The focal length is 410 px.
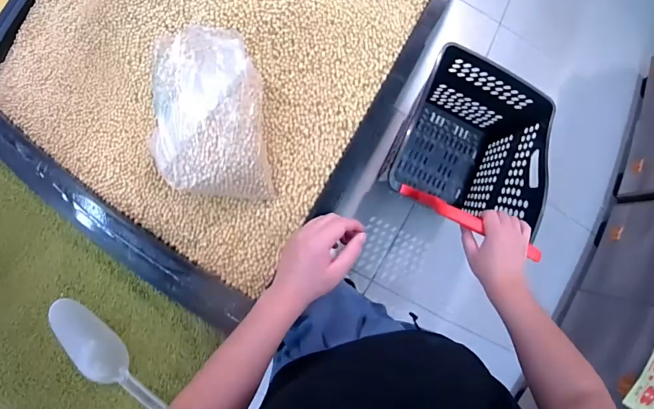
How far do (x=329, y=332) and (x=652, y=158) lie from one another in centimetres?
137.8

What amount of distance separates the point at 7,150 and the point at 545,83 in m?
1.781

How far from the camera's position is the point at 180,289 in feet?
1.952

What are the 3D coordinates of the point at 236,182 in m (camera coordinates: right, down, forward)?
(-0.129, -0.030, 0.575)

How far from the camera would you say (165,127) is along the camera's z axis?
544 mm

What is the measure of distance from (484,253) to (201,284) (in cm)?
43.7

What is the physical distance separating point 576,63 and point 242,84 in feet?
5.084

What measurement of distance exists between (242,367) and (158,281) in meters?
0.238

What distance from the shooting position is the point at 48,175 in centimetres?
58.9

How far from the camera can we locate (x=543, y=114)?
0.998 meters

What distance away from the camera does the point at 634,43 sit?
1.375 metres

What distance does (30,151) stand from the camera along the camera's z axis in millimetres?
582

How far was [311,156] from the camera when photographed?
2.059ft

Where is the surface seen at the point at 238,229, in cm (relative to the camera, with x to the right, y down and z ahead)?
(-13.7, 4.0, 62.6)

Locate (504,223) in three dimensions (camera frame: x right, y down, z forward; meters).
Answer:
(0.287, 0.035, 0.621)

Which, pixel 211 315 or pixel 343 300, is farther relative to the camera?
pixel 343 300

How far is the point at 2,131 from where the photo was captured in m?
0.579

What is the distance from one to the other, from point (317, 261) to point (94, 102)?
0.486 m

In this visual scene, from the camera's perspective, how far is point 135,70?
609mm
